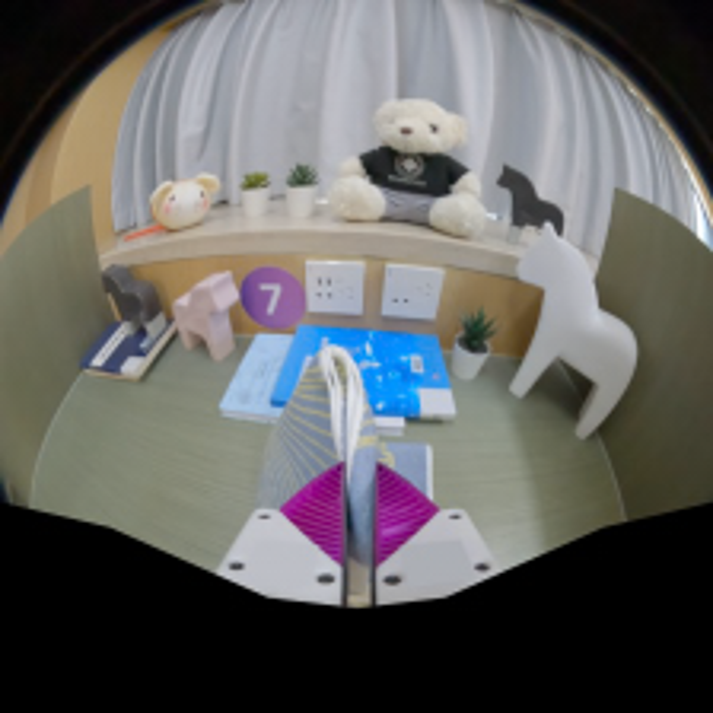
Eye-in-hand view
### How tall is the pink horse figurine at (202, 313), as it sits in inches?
5.7

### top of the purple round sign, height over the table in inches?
4.9

